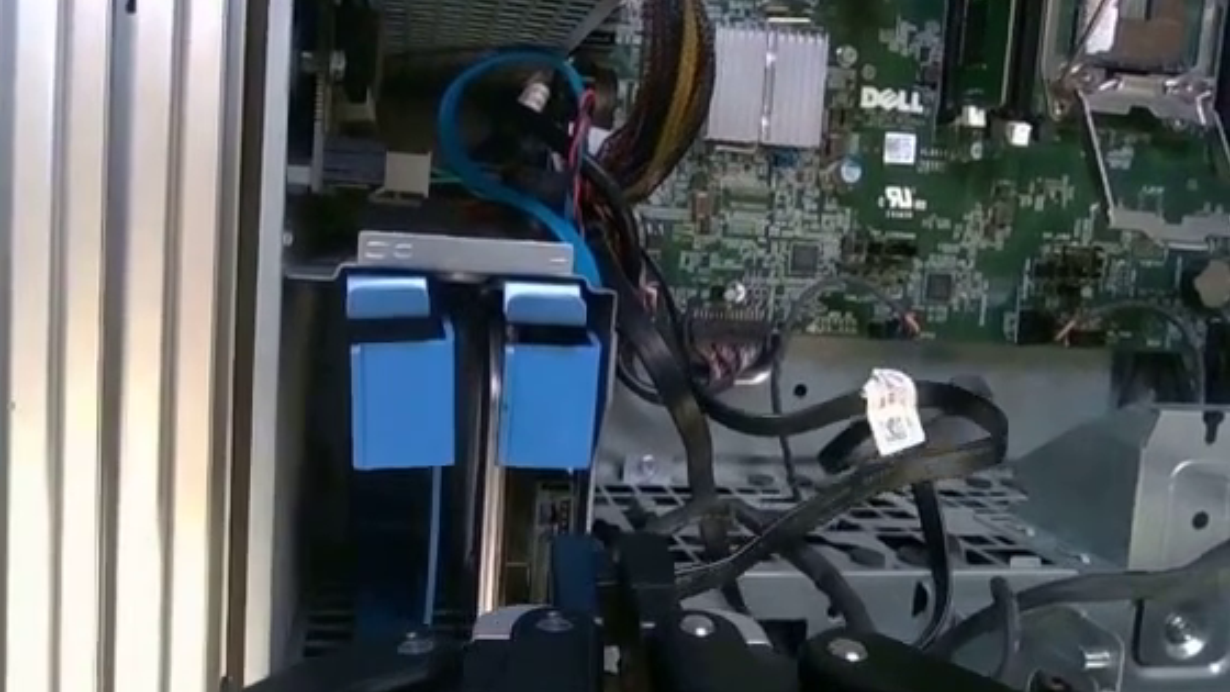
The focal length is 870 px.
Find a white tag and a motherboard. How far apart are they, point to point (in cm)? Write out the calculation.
White tag: at (892, 409), depth ≈ 22.1 cm
Motherboard: at (985, 135), depth ≈ 32.1 cm
Gap in the image plane ≈ 11.7 cm
Depth gap = 32.1 - 22.1 = 10.0 cm
Total distance = √(gap in the image plane² + depth gap²) = √(11.7² + 10.0²) = 15.4 cm
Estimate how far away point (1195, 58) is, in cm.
34.6
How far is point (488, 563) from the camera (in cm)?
19.0
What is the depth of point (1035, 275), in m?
0.348
